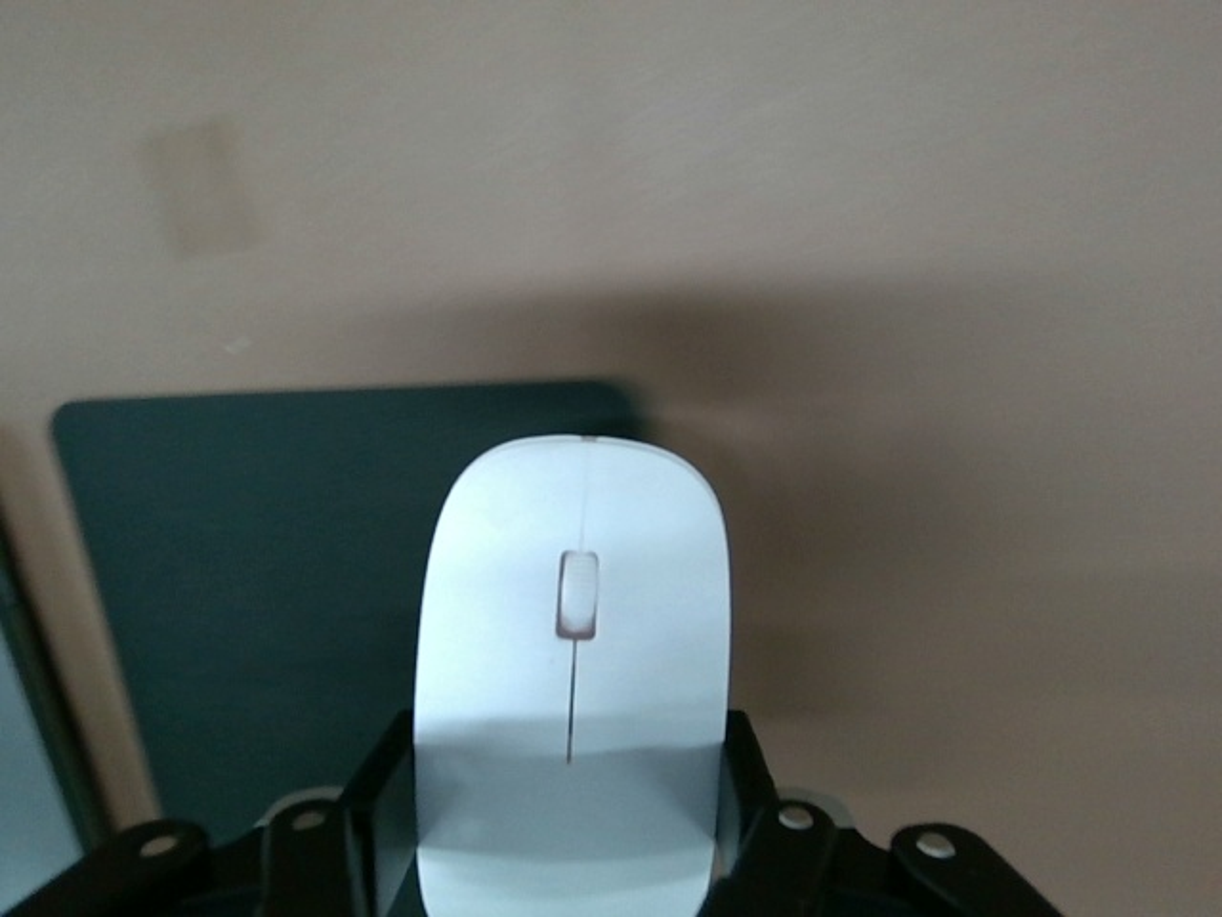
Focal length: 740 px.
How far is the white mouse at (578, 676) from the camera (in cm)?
14.1
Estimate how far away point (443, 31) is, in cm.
16.3
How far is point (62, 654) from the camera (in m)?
0.221
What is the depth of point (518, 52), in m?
0.164
